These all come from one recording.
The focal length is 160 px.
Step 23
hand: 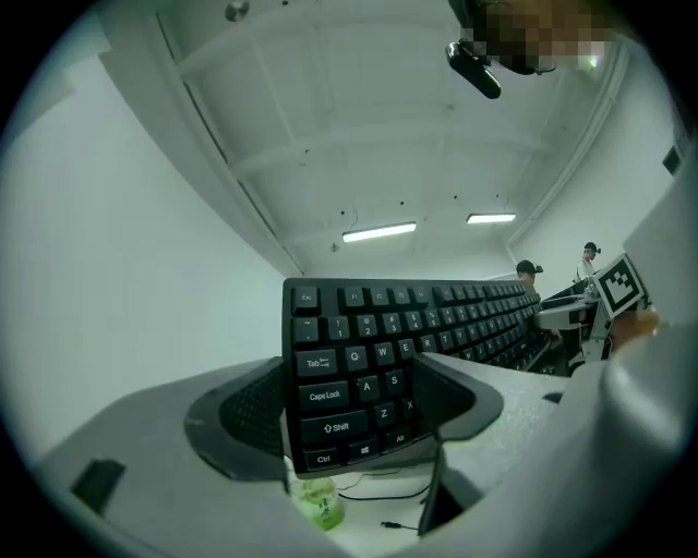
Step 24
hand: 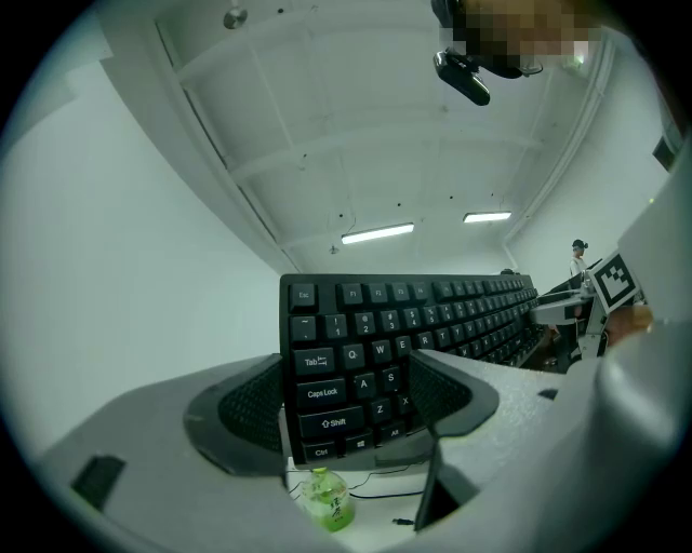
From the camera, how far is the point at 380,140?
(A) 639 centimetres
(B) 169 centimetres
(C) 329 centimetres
B

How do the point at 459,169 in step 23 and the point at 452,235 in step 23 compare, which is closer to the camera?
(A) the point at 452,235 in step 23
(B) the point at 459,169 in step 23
B

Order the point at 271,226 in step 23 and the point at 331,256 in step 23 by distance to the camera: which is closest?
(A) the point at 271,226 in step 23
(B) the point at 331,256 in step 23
A

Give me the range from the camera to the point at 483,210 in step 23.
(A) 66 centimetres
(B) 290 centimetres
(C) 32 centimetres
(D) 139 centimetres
B

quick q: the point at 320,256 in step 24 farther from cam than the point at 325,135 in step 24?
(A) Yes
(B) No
A

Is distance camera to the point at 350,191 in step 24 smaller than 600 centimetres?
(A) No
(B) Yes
B

